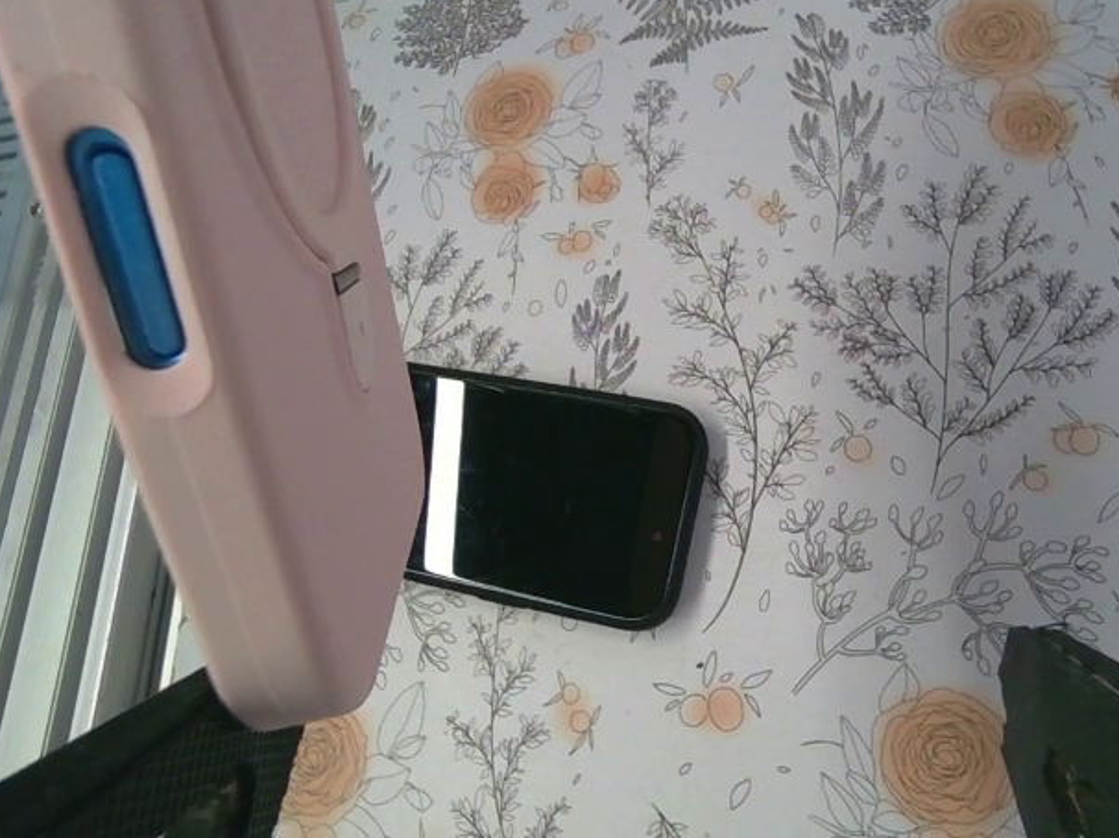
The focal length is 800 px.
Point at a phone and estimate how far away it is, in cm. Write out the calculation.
Location: (564, 467)
Edges: (527, 605), (562, 386)
Size in pixels = √((562 - 527)² + (605 - 386)²) = 222 px
Physical size ≈ 7.5 cm
Depth = focal length · physical size / size in pixels = 800 · 7.5 / 222 = 27.0 cm
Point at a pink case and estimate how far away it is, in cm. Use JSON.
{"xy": [172, 48], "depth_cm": 6.3}
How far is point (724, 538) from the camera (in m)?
0.262
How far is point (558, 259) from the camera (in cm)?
30.7
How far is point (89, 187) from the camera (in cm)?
6.1
